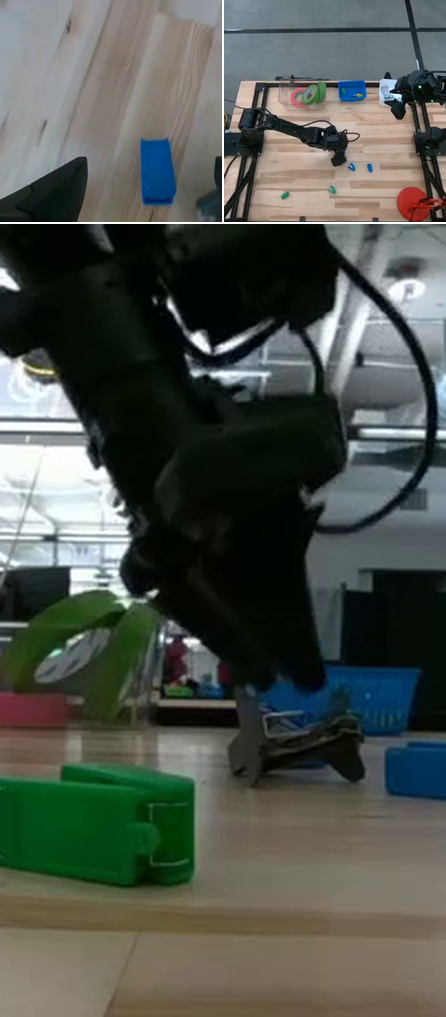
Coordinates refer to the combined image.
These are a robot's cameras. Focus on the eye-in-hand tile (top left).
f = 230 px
the small blue stapler seen at (157, 170) longest dimension ... 0.037 m
the small blue stapler seen at (157, 170) span across ... 0.017 m
the small blue stapler seen at (157, 170) distance from lens ... 0.121 m
